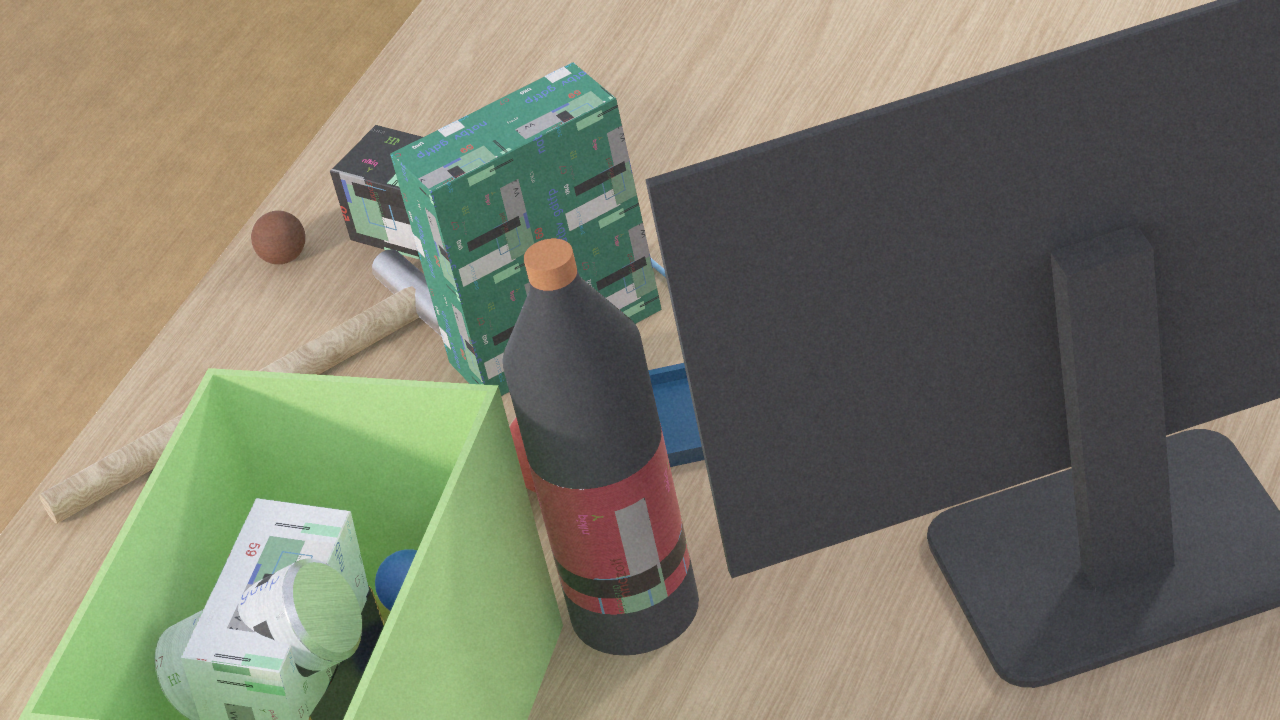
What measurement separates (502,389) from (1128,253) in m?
0.582

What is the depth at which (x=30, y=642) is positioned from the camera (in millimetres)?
2038

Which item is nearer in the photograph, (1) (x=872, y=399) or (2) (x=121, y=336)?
(1) (x=872, y=399)

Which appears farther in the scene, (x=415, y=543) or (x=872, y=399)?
(x=415, y=543)

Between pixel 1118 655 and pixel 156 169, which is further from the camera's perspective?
pixel 156 169

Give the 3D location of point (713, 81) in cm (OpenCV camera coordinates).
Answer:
(6.1, -22.9, 239.9)

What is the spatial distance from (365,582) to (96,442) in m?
0.418

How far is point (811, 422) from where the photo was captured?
1.766 meters

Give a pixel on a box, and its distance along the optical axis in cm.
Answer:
(250, 659), 172.7 cm

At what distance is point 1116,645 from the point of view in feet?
6.081

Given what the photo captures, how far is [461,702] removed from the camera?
178.8cm

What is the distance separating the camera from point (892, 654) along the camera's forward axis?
189.3cm

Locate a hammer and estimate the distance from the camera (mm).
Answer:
(299, 360), 2182 mm

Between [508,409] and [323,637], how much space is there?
428 millimetres

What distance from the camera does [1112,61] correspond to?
166.1 centimetres

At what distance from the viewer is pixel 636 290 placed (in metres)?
2.167

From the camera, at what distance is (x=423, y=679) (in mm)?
1726

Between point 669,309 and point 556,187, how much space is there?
166mm

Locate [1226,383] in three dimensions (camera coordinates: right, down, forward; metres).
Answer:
(0.371, 0.015, 1.845)
